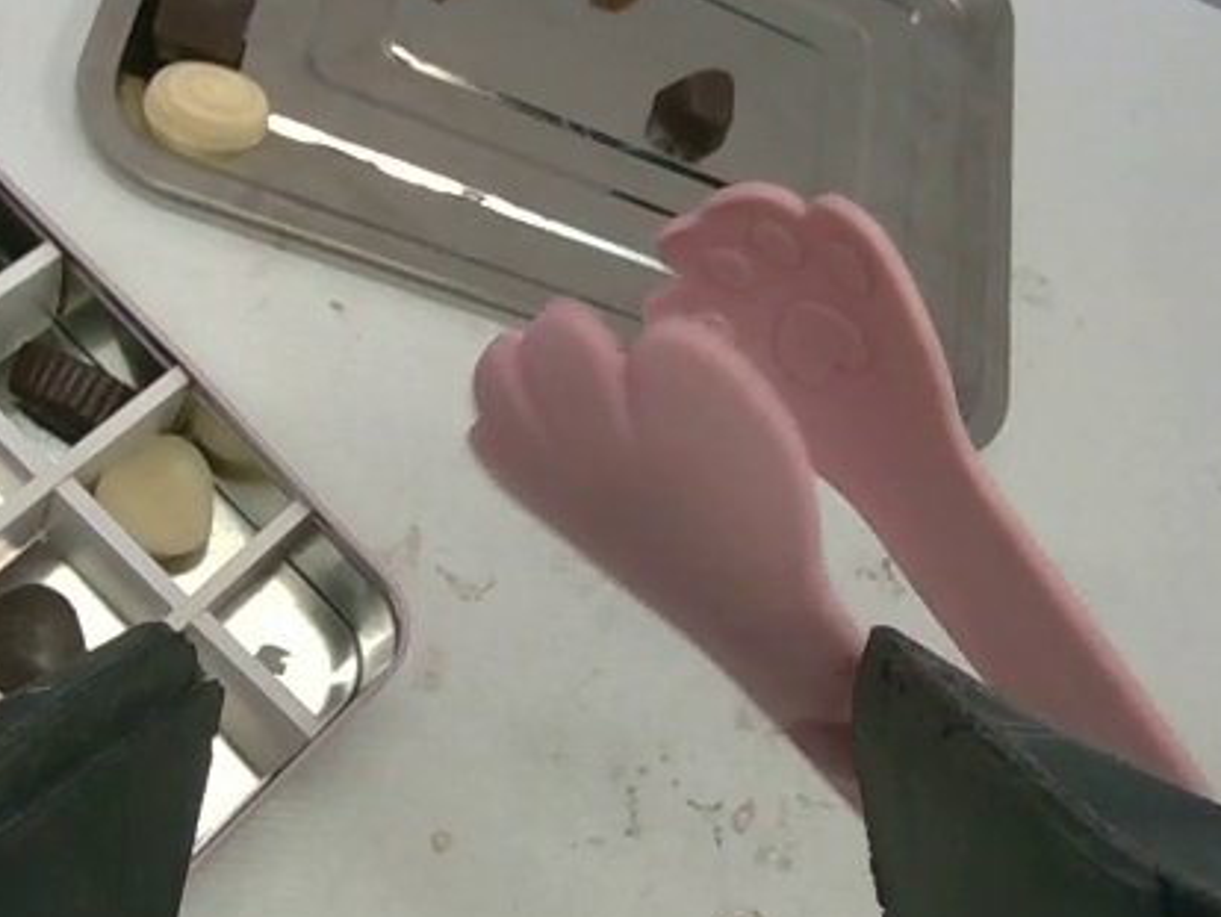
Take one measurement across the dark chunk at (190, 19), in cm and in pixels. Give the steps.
Actual size ≈ 3.0 cm
Edges: (154, 18), (249, 22)
Size in the image = √((249 - 154)² + (22 - 18)²) = 95 px
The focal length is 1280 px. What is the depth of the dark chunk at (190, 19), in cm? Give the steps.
Depth = focal length · actual size / size in the image = 1280 · 3.0 / 95 = 40.4 cm
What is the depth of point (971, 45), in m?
0.563
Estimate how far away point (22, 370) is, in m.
0.335
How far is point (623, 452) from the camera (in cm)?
14.7
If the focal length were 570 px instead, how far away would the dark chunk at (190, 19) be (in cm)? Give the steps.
Depth = focal length · actual size / size in the image = 570 · 3.0 / 95 = 18.0 cm
